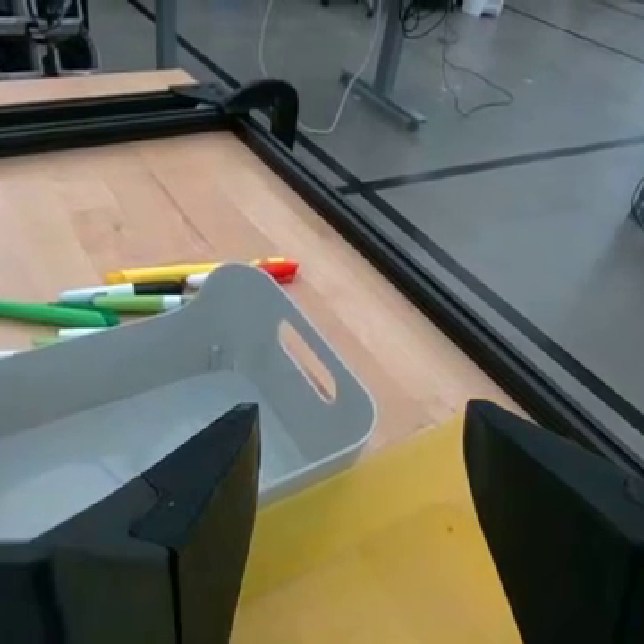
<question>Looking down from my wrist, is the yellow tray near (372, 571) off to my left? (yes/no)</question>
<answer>no</answer>
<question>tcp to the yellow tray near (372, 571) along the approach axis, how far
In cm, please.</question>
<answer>12.9 centimetres</answer>
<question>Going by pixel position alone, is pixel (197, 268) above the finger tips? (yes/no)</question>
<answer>yes</answer>
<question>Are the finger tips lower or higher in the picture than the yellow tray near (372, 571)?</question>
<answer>higher</answer>
